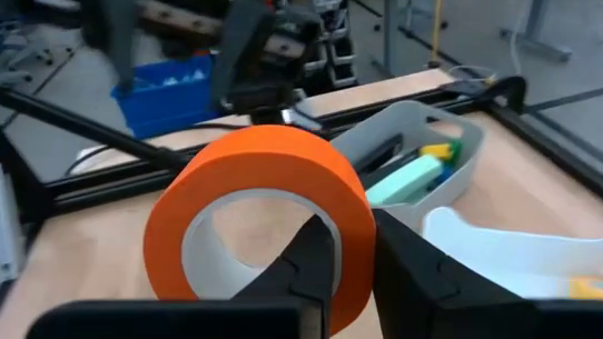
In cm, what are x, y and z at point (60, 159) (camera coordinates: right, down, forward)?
(-142.5, -5.9, 216.8)

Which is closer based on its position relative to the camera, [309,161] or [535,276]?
[309,161]

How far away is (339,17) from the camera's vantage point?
6.923 ft

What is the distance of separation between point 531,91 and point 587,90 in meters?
0.317

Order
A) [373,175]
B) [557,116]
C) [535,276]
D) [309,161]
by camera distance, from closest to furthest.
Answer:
[309,161] → [535,276] → [373,175] → [557,116]

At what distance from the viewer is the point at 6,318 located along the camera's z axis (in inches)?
16.59

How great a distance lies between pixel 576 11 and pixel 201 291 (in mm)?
4220

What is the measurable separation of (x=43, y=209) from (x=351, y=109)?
0.512 m

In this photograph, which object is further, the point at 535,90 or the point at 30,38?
the point at 30,38

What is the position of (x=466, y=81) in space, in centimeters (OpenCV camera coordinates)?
(30.2, -16.0, 64.3)

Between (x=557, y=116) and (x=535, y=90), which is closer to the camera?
(x=557, y=116)

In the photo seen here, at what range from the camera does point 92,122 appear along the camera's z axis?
1.613 feet

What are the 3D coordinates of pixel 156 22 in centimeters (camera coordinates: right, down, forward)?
(-9.2, -9.3, 22.9)

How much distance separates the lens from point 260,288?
6.2 centimetres

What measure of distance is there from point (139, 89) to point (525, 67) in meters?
2.562

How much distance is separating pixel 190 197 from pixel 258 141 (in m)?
0.021

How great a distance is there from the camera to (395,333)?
3.04 inches

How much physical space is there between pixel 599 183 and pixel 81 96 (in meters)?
3.526

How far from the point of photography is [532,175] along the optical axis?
47.2cm

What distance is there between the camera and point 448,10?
365.8cm

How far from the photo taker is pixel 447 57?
2784 millimetres

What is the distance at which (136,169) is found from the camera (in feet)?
1.921

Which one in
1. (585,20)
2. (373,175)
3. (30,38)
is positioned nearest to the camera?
(373,175)
